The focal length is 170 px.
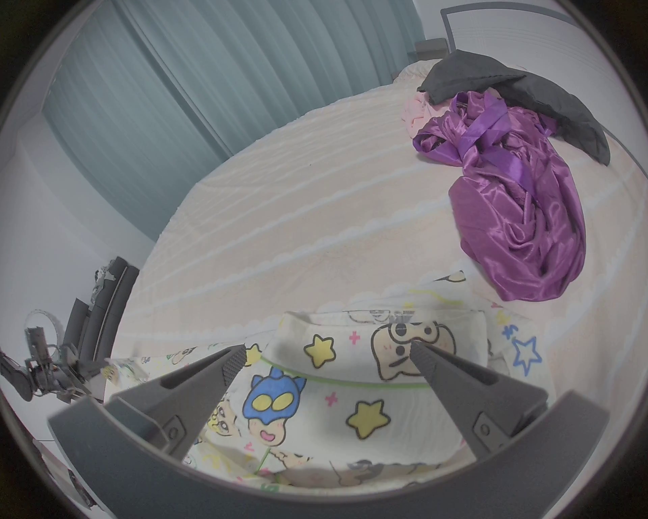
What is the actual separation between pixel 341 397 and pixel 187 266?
387mm

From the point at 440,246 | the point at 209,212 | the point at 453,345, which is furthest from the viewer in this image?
the point at 209,212

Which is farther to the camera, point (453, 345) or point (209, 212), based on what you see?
point (209, 212)

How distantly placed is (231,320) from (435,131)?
1.146 feet

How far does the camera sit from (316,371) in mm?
103

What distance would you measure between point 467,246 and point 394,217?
77mm

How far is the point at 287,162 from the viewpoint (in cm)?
39.8

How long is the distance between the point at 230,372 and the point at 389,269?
0.435 feet

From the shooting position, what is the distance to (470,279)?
10.9 cm

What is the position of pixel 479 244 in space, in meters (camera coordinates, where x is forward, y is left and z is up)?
(0.100, -0.112, 0.011)

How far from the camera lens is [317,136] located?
0.436m

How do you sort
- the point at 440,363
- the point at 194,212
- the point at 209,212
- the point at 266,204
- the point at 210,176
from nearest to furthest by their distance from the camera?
the point at 440,363, the point at 266,204, the point at 209,212, the point at 194,212, the point at 210,176

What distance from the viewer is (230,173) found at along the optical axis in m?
0.620

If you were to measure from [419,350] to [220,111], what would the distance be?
1.555 meters

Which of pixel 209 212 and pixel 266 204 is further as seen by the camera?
pixel 209 212

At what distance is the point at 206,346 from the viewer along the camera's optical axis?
166 mm

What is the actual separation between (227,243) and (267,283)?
0.158 m

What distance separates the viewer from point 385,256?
150mm

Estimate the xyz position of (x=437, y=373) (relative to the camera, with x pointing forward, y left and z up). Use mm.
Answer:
(60, -50, -50)

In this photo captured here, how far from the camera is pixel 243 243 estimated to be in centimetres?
26.2

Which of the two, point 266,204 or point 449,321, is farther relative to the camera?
point 266,204

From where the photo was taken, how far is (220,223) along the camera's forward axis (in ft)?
1.164

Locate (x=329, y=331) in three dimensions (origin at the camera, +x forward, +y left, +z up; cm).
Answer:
(11.6, -0.4, -5.0)
